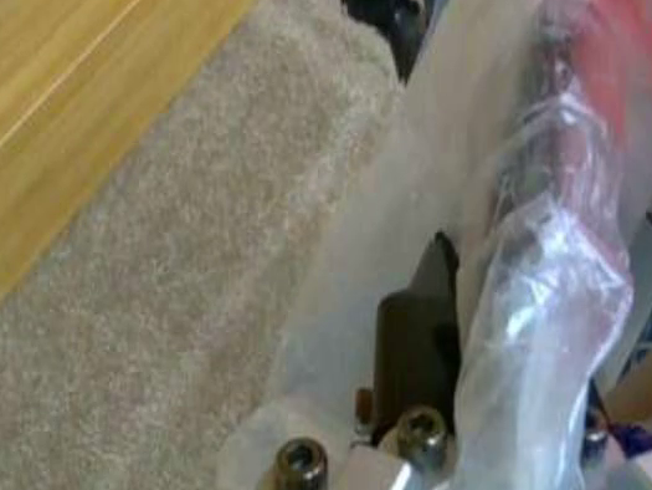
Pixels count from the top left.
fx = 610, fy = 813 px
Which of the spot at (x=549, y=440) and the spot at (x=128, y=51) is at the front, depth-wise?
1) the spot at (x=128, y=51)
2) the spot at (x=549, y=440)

2) the spot at (x=549, y=440)

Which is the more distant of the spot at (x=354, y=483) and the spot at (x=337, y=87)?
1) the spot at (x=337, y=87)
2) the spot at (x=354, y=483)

1) the spot at (x=337, y=87)

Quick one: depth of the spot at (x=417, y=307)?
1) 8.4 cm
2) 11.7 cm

2) 11.7 cm

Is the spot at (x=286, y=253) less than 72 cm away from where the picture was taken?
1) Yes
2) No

1) Yes

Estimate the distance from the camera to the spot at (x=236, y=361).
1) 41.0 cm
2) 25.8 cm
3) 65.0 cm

1) 41.0 cm

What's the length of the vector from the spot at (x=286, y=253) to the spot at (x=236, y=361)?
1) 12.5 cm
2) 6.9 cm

2) 6.9 cm

